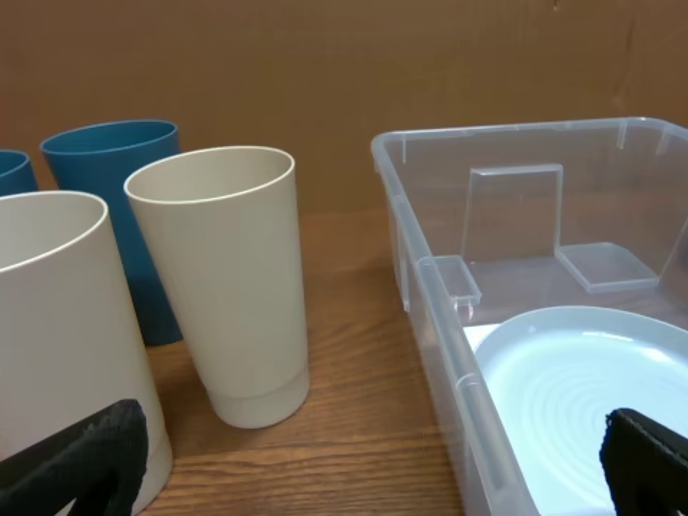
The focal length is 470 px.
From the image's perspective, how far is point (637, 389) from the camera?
288 millimetres

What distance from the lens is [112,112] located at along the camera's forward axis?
557mm

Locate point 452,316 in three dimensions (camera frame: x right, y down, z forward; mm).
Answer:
(47, 25, 196)

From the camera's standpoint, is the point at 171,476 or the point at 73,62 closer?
the point at 171,476

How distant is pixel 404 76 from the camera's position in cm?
54.7

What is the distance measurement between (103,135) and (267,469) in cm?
27.7

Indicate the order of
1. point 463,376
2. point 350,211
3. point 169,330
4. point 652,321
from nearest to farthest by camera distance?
point 463,376, point 652,321, point 169,330, point 350,211

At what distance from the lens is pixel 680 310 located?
38.1 cm

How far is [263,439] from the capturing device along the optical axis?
0.30 metres

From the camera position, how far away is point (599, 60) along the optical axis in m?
0.54

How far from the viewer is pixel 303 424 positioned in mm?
313

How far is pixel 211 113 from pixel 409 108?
23.5 cm

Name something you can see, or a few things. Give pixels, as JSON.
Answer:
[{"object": "plate", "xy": [635, 402]}]

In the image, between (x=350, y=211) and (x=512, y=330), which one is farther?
(x=350, y=211)

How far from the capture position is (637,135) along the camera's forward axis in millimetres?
420

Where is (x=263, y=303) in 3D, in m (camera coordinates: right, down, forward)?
(-0.044, 0.025, 0.262)

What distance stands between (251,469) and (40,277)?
17.0 cm

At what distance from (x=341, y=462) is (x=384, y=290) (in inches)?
7.52
